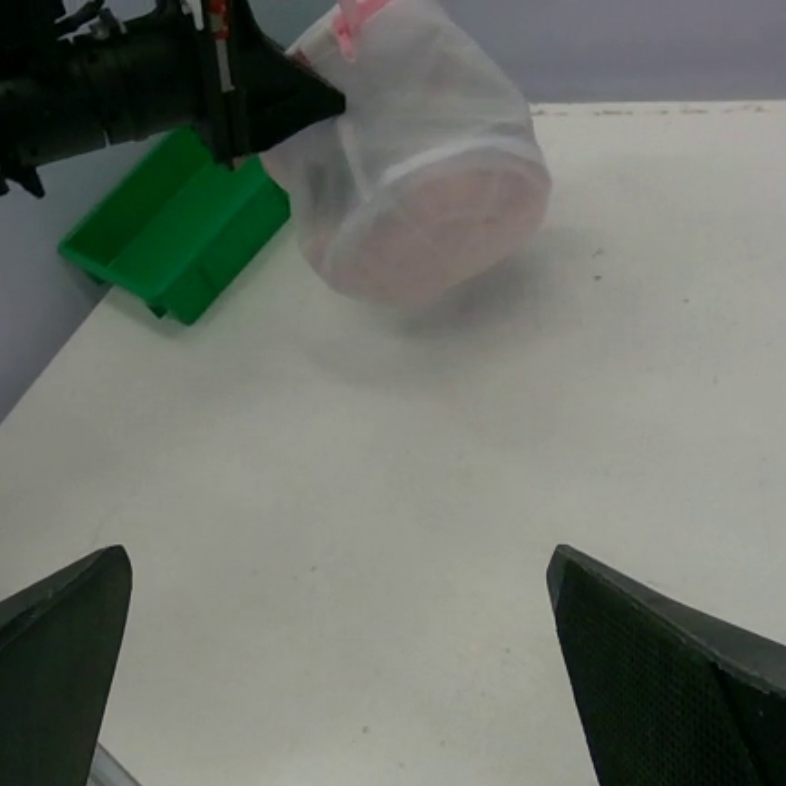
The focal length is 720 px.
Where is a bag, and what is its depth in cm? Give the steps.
Position in the image: (418, 189)
Edge pixels: (293, 206), (510, 81)
Span in the image = sqrt((510 - 293)^2 + (206 - 81)^2) = 250 px
Physical span ≈ 16.3 cm
Distance = focal length * physical span / span in the image = 720 * 16.3 / 250 = 46.9 cm
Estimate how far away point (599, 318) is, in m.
0.526
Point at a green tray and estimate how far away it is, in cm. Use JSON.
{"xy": [184, 225], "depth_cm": 86.6}
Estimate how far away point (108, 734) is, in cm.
52.7
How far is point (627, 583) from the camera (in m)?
0.113
